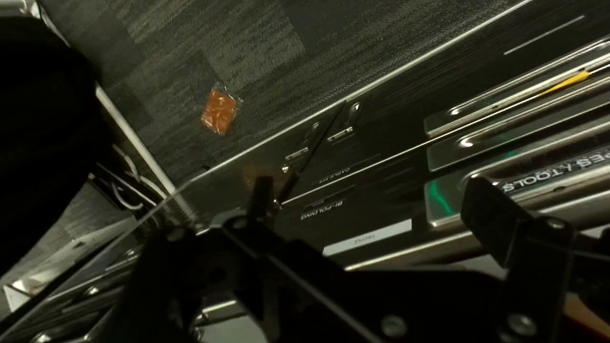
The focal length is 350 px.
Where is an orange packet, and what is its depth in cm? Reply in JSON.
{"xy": [220, 112], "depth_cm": 117.9}
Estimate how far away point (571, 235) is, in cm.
11.0
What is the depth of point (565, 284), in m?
0.082
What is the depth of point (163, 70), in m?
1.165
